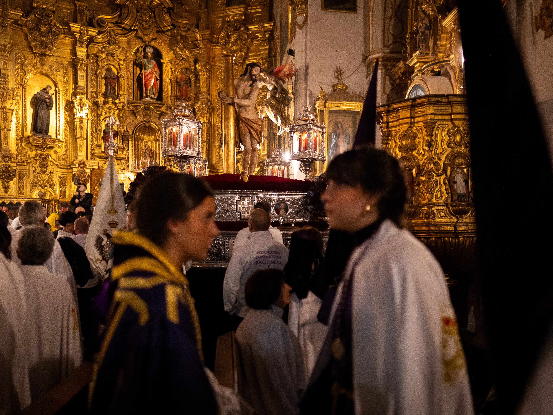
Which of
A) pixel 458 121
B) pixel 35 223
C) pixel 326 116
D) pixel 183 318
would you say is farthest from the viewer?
pixel 326 116

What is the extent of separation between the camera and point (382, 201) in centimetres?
173

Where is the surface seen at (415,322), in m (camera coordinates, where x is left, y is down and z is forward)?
(-0.45, 0.37, 1.51)

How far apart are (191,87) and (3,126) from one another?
23.6ft

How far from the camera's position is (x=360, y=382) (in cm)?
156

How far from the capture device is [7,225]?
20.8ft

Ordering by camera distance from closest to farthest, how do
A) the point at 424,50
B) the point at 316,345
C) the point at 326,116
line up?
the point at 316,345, the point at 424,50, the point at 326,116

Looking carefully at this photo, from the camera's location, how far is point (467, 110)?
1883 millimetres

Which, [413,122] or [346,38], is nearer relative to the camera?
[413,122]

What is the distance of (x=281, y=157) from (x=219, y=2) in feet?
29.8

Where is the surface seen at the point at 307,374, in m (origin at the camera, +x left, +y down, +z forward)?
(-0.22, 1.18, 3.27)

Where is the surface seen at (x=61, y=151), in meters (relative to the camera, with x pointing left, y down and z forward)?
(8.45, -2.18, 17.90)

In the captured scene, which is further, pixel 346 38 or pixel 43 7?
pixel 43 7

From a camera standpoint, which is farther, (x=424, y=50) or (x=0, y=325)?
(x=424, y=50)

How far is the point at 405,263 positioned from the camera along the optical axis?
1535mm

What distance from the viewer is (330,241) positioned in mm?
2770

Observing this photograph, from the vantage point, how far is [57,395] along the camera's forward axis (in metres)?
2.34

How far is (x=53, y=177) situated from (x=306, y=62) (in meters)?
11.2

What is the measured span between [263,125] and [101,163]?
925 centimetres

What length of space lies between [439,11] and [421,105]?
3438 mm

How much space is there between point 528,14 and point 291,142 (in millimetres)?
5800

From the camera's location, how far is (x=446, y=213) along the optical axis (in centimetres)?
625

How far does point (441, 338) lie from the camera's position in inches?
62.6
